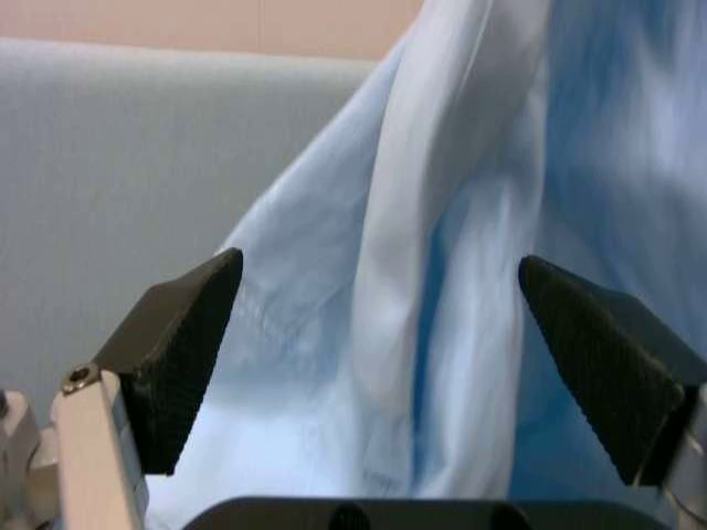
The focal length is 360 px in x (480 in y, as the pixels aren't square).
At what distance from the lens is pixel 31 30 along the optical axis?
1.585 ft

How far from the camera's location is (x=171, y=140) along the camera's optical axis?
1.533ft

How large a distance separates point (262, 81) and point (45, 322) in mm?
364

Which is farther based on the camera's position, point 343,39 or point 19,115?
point 343,39

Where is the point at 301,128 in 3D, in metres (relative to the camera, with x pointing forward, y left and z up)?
(0.522, 0.073, 0.152)

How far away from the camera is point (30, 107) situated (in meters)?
0.414

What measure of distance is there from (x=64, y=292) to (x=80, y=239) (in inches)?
2.15

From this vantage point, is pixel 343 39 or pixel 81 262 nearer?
pixel 81 262

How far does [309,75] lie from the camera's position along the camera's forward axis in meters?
0.524

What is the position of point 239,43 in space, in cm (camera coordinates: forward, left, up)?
(58.1, 18.3, 27.4)

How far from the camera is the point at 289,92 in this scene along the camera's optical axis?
0.513 metres

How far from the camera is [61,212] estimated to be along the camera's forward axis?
435 mm

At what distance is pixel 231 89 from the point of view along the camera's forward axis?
0.487 m

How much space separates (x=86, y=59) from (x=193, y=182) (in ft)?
0.537

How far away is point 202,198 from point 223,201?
0.090 feet

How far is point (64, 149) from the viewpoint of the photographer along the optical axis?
0.428 meters

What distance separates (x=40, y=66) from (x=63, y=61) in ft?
0.078

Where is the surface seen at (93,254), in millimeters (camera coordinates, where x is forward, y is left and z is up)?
(454, 330, 12)

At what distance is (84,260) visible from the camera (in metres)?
0.451

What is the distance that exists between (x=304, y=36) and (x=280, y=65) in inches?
4.85

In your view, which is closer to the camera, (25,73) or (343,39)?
(25,73)
